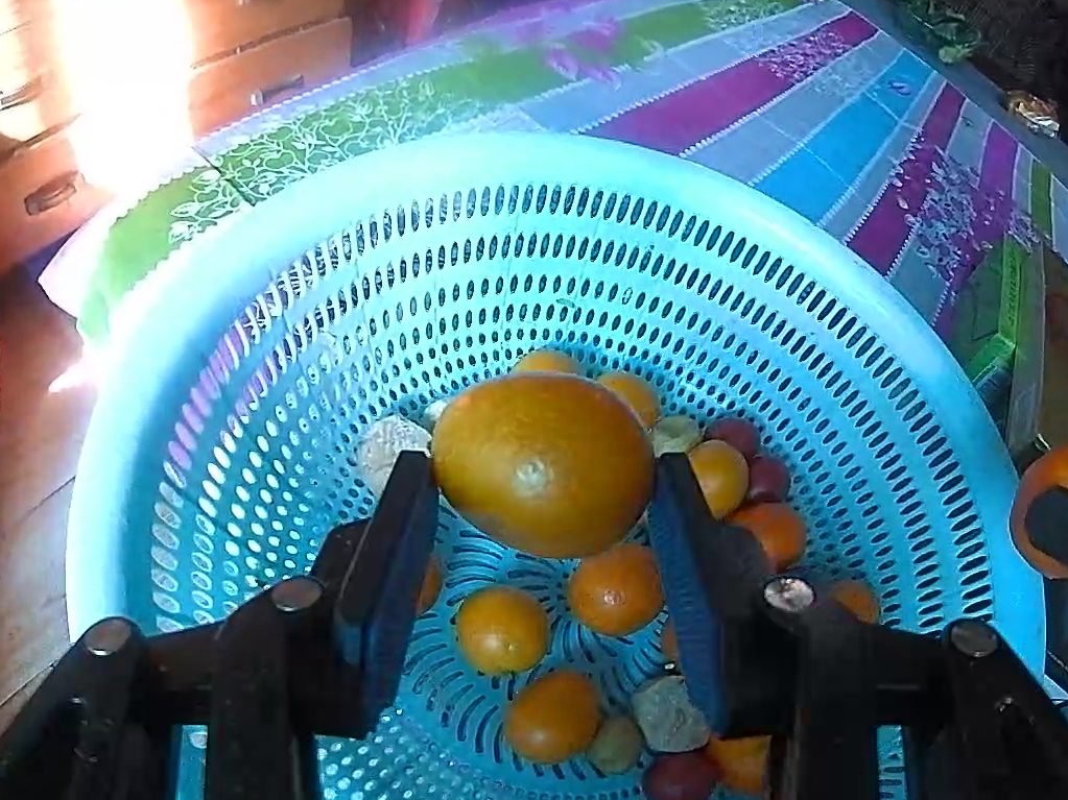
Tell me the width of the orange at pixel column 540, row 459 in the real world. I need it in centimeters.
~3.9 centimeters
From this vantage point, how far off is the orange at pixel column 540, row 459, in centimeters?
~10.4 centimeters
